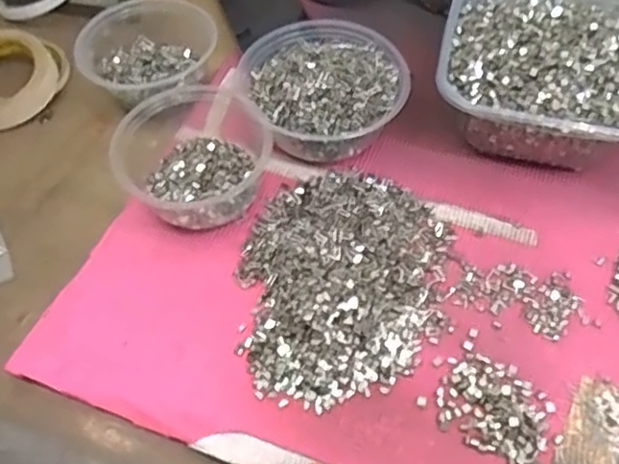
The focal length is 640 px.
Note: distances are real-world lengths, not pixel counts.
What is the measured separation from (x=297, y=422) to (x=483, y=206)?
0.732 feet

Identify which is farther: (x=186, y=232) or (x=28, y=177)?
(x=28, y=177)

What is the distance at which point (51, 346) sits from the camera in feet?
1.514

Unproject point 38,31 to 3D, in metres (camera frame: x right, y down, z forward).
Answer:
(-0.252, -0.189, 0.623)

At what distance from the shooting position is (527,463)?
15.62 inches

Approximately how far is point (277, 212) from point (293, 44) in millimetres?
150

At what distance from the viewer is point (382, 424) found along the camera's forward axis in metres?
0.419

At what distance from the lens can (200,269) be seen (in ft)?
1.601

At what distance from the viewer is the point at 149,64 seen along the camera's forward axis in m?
0.580

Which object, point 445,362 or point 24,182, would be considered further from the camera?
point 24,182

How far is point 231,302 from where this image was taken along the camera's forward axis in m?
0.470

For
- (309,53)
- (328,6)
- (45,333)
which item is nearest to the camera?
(45,333)

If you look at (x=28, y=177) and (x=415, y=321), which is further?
(x=28, y=177)

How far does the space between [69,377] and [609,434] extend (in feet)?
1.176

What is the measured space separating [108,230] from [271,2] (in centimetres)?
39.7

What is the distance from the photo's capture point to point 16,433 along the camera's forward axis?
435 millimetres

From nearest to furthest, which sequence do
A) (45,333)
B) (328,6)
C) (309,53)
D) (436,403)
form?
(436,403)
(45,333)
(309,53)
(328,6)

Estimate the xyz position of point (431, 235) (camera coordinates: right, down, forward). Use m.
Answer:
(0.095, 0.003, 0.492)

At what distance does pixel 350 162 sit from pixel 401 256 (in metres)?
0.096

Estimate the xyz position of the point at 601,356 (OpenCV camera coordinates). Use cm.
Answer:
(20.3, 8.7, 43.4)

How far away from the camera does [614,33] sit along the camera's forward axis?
49.4 cm

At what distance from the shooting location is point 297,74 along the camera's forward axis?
0.514 m

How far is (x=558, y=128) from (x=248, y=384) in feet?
0.954
